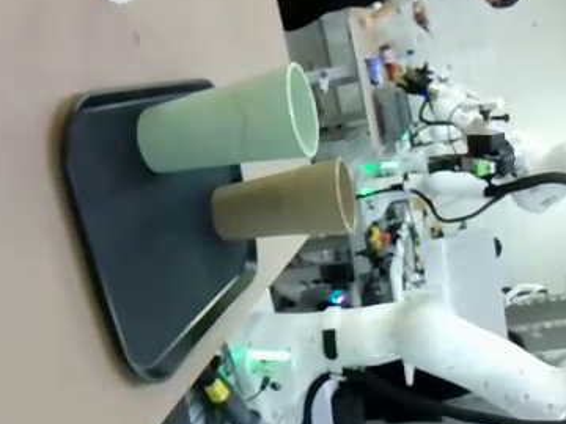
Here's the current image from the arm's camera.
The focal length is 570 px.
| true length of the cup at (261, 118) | 17.3 cm. |
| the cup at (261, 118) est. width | 7.0 cm. |
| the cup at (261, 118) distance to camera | 48.0 cm. |
